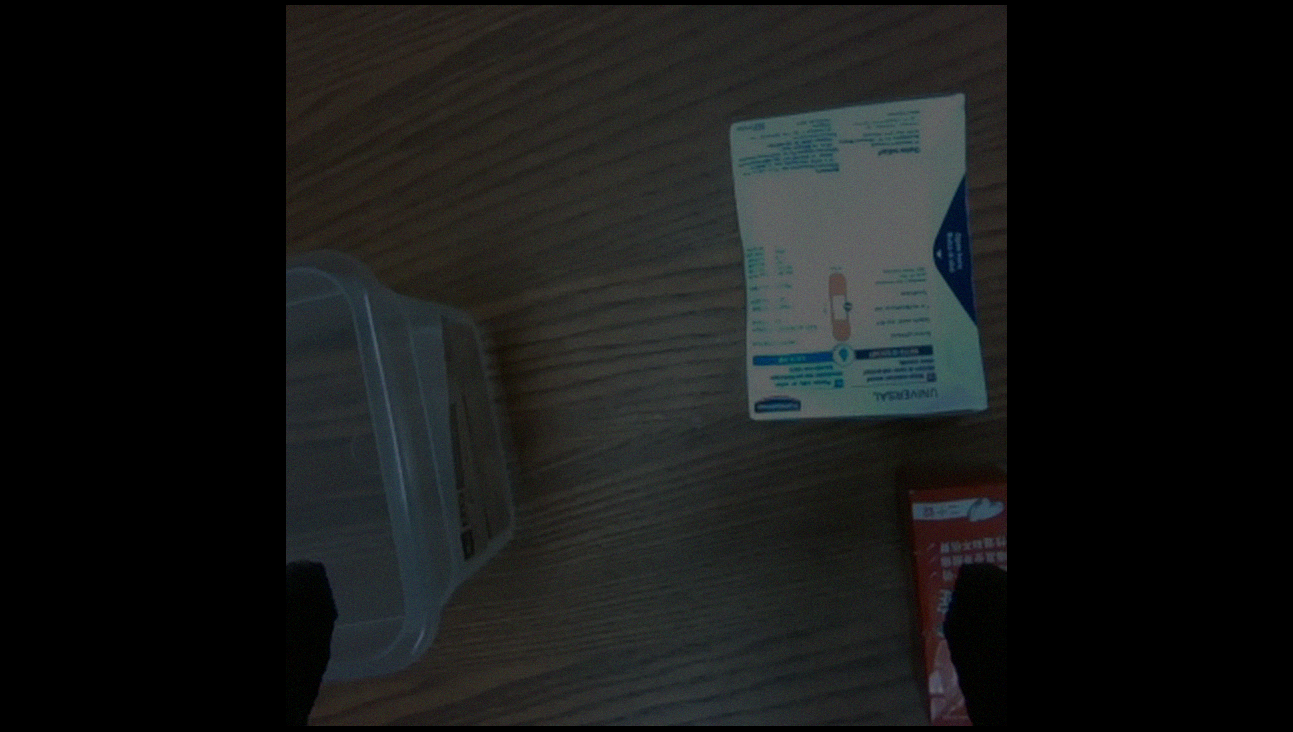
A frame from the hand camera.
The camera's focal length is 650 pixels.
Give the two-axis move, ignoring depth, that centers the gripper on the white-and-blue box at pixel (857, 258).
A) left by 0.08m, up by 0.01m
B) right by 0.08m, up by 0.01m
B
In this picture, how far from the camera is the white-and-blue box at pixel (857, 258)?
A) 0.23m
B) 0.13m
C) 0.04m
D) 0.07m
A
